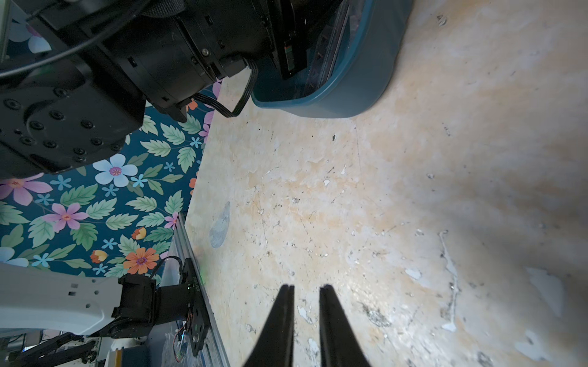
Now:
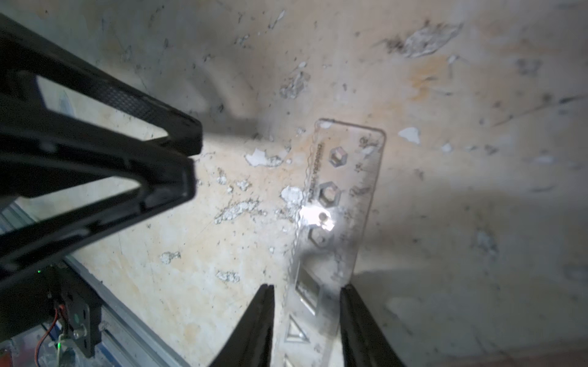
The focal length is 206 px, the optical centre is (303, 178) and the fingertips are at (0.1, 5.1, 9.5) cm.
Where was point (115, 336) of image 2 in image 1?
[210, 352]
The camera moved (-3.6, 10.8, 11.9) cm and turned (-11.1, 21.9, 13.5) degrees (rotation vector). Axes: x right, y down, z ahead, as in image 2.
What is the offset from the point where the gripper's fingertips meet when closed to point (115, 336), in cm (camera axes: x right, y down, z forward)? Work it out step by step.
In image 1: (210, 352)
Lens distortion: small, but non-square pixels can throw off triangulation
Depth: about 21.3 cm
Right of the camera: about -19.5 cm
Down from the camera: about 15.3 cm
From the fingertips = (right, down, depth) - fingertips = (-19.5, 15.3, 21.3) - (0.1, 5.1, 9.5) = (-19.6, 10.2, 11.8) cm
Between the fingers? no
